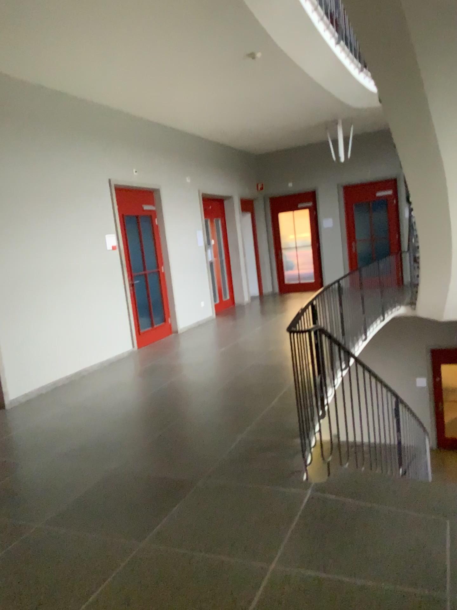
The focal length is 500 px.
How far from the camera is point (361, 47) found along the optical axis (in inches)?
141

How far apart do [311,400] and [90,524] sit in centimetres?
169

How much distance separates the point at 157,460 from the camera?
136 inches

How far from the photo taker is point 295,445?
11.5 feet

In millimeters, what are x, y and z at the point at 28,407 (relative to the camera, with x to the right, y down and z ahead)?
(-1982, 1087, 4992)

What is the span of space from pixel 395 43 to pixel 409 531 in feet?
10.0

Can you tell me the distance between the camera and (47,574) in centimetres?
231

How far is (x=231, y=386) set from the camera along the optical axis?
4.99 meters

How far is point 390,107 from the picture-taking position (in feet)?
13.4

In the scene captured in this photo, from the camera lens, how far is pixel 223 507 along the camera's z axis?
8.98ft

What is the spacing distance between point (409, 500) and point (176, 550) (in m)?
1.22

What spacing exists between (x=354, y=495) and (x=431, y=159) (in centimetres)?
298

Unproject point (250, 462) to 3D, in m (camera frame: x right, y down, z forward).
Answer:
(0.15, 1.08, 3.29)

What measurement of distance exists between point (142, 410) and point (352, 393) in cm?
197

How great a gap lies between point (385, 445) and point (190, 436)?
1596 mm

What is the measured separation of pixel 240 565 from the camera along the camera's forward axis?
223cm

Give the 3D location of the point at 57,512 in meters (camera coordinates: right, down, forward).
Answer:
(-0.98, 1.22, 2.87)

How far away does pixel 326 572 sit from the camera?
6.97 ft
